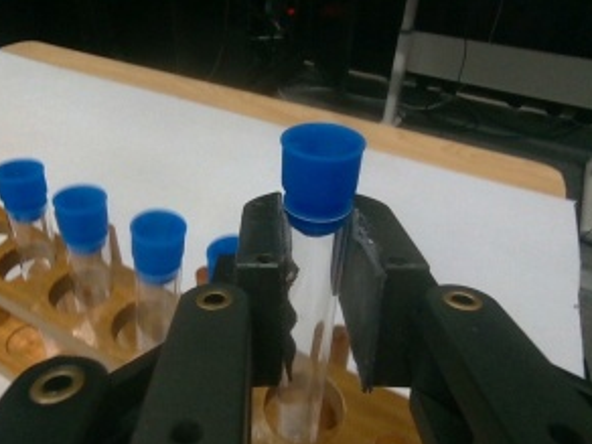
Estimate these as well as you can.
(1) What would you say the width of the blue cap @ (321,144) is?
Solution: 0.012 metres.
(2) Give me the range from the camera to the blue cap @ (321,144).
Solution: 0.073 metres.
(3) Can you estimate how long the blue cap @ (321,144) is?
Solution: 0.018 metres.
